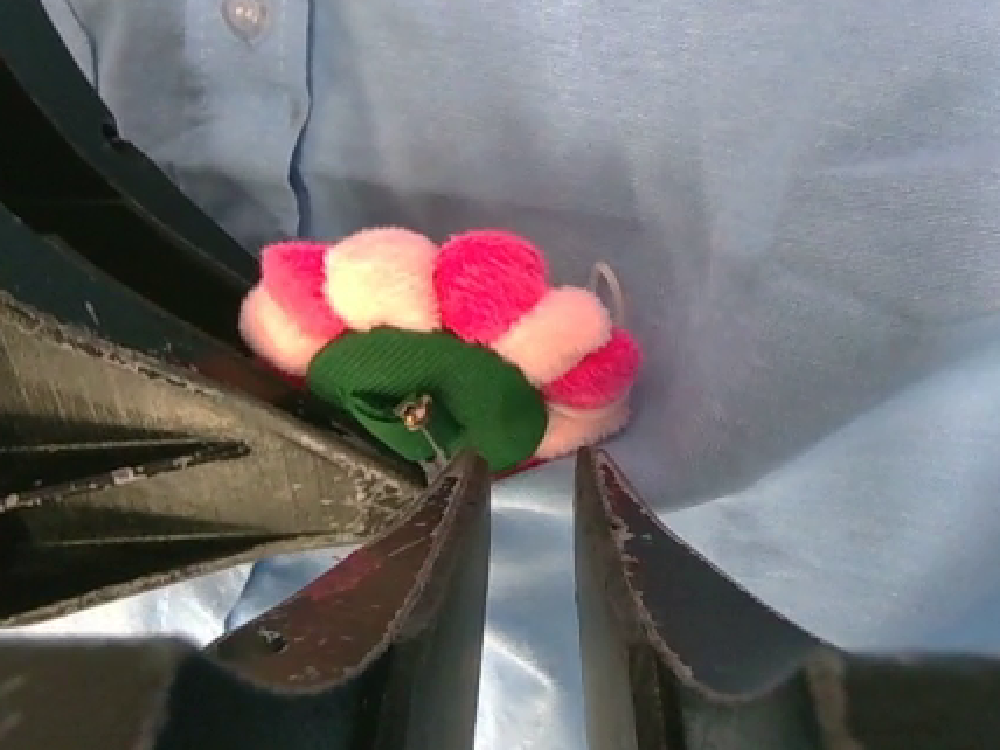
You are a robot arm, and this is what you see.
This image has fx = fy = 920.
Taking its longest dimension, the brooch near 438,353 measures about 6.6 cm.
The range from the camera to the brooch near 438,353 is 14.6 cm.
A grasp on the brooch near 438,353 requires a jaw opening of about 3.7 cm.
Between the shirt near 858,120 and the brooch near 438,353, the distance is 7.4 cm.
